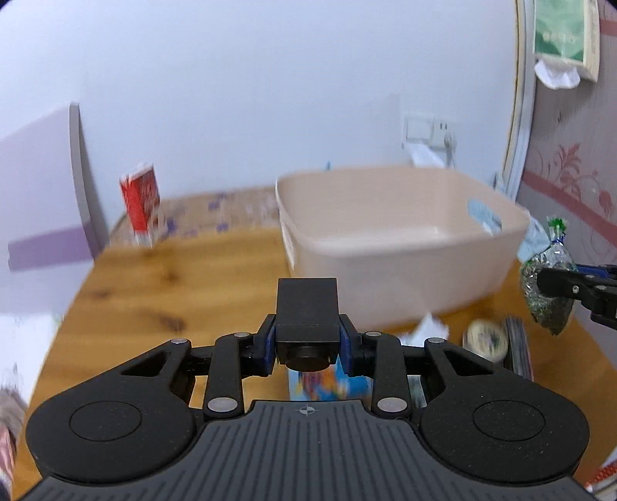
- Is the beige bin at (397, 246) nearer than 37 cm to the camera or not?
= Yes
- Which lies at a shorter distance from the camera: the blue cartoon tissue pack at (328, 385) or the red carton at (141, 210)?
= blue cartoon tissue pack
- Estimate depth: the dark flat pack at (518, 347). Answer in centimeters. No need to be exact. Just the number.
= 23
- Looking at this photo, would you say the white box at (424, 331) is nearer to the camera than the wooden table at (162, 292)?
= Yes
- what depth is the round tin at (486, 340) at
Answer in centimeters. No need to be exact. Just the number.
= 25
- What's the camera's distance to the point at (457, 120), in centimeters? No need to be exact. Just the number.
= 64
